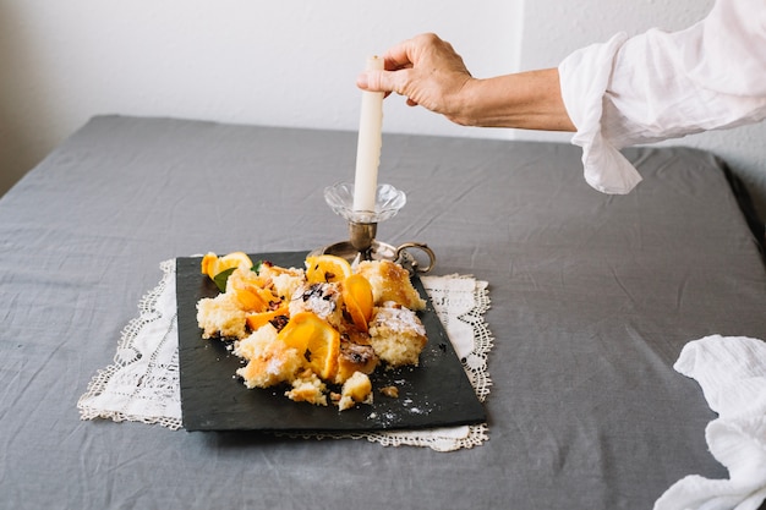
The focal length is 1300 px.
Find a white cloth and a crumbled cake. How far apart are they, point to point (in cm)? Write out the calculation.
White cloth: at (162, 385), depth: about 125.4 cm
Crumbled cake: at (317, 336), depth: about 124.8 cm
Offset across the image: about 15.7 cm
Depth offset = 125.4 - 124.8 = 0.6 cm
Distance = sqrt(offset across the image^2 + depth offset^2) = sqrt(15.7^2 + 0.6^2) = 15.7 cm
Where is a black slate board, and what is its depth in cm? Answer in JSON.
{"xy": [277, 411], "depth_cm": 119.9}
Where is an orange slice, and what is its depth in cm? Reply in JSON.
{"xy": [313, 343], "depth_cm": 124.8}
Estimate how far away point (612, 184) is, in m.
1.36
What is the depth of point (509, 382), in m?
1.27
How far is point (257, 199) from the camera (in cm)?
171.2
